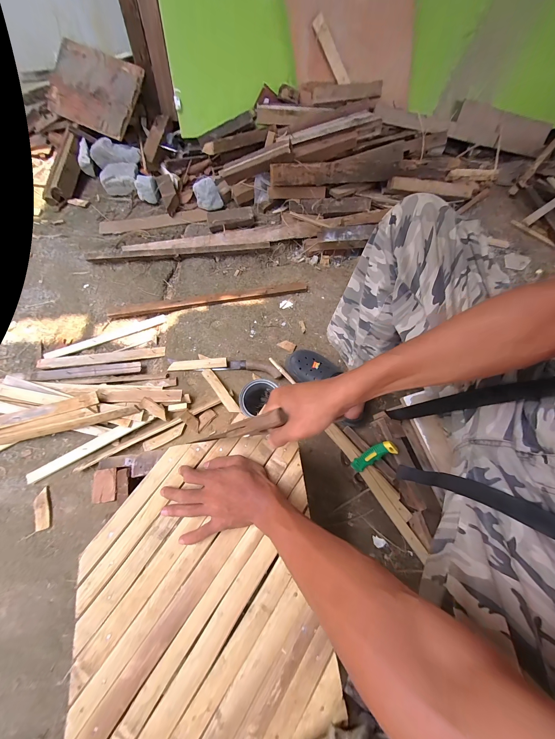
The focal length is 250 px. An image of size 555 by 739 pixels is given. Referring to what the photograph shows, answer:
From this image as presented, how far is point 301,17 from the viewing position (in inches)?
32.29

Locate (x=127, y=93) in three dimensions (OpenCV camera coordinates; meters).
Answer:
(-0.537, -0.990, 0.893)

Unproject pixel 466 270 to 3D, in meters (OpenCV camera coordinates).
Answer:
(0.292, -0.153, 0.384)

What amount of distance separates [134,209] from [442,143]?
4.317ft

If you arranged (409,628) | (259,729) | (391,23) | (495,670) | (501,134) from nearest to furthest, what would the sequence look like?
(495,670) → (409,628) → (259,729) → (391,23) → (501,134)

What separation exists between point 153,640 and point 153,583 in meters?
0.063

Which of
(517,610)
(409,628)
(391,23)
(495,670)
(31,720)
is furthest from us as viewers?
(391,23)

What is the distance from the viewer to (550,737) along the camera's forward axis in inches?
4.87

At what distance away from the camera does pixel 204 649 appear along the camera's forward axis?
33.5 centimetres

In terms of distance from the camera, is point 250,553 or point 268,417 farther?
point 250,553

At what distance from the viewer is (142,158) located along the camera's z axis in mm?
948

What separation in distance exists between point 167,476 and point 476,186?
1.562m

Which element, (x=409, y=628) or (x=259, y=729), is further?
(x=259, y=729)

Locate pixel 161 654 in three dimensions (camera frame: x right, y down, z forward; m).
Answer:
(-0.154, 0.379, 0.331)

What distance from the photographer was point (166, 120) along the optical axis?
0.987m

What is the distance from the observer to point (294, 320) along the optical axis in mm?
837

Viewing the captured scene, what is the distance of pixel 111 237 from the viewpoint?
3.119 feet

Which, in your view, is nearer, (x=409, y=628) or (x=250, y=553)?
(x=409, y=628)

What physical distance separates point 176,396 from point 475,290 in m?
0.702

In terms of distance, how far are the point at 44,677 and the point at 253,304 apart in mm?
1056

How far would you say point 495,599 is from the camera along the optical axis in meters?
0.246

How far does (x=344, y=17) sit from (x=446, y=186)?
0.632 meters

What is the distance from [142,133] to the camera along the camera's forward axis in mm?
1043
